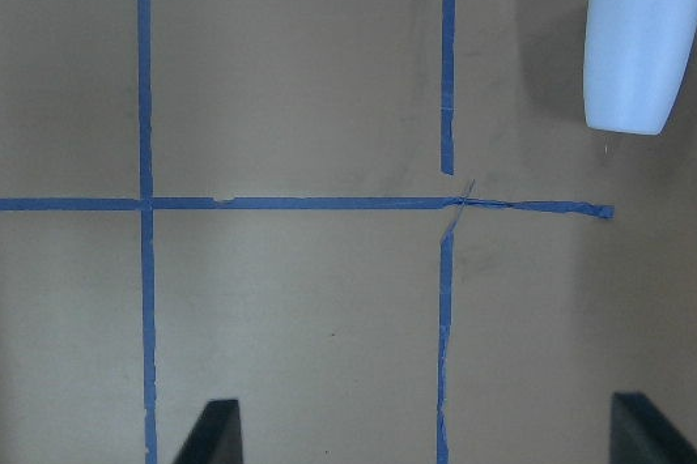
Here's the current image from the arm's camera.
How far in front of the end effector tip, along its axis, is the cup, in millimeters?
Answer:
286 millimeters
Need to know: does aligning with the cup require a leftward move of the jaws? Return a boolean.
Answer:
False
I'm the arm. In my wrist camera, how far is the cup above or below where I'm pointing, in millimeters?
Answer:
Up: 147 millimeters
